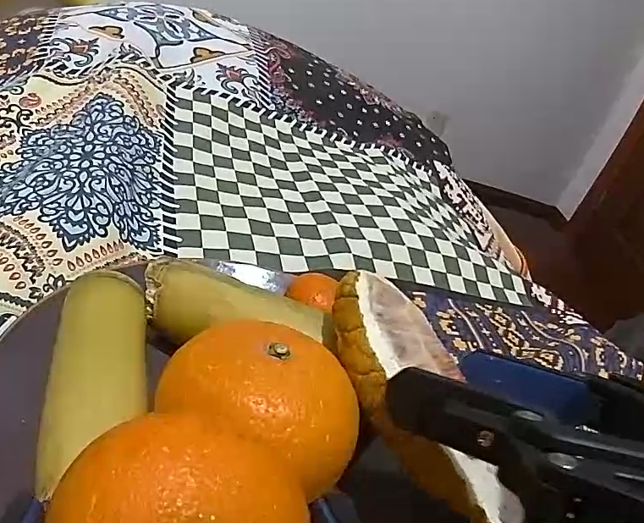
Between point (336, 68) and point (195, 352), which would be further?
point (336, 68)

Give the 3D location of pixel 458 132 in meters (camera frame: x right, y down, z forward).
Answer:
(0.495, -0.463, 1.774)

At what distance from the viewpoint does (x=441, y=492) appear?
158mm

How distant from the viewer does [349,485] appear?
182 millimetres

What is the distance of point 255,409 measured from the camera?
0.453ft

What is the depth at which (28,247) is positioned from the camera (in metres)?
0.21

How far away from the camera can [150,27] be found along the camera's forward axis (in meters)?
0.41

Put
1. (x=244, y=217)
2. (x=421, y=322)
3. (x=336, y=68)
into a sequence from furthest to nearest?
1. (x=336, y=68)
2. (x=244, y=217)
3. (x=421, y=322)

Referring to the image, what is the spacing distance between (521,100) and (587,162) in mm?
539

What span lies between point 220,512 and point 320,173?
32.4 centimetres

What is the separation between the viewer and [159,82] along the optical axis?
0.38 metres

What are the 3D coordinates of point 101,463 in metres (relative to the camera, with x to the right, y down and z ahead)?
(-0.043, 0.040, 0.091)

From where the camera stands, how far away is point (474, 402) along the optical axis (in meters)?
0.14

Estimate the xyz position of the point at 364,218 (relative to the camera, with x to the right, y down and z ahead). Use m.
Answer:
(0.029, -0.029, 0.351)

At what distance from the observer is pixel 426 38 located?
1.47 m

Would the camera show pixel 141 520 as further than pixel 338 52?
No

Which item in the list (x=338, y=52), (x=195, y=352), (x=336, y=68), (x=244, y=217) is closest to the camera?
(x=195, y=352)

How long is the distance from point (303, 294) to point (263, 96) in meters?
0.27

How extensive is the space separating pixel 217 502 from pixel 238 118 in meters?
0.35

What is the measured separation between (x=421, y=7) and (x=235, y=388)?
4.982 ft

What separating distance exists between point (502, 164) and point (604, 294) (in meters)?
0.64

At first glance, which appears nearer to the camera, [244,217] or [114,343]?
[114,343]

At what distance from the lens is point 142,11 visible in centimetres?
43.8
